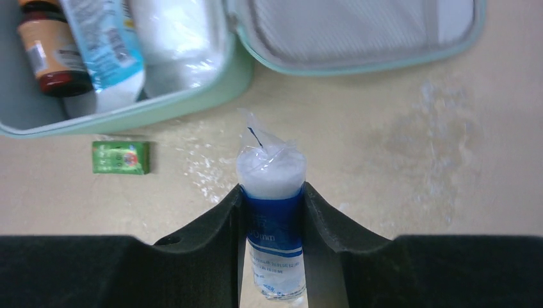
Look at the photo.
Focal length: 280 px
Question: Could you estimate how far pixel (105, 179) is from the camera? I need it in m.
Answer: 0.314 m.

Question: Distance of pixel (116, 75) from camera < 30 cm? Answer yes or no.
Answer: Yes.

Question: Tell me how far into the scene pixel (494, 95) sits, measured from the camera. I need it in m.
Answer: 0.264 m.

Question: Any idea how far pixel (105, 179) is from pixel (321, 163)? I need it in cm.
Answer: 24.4 cm.

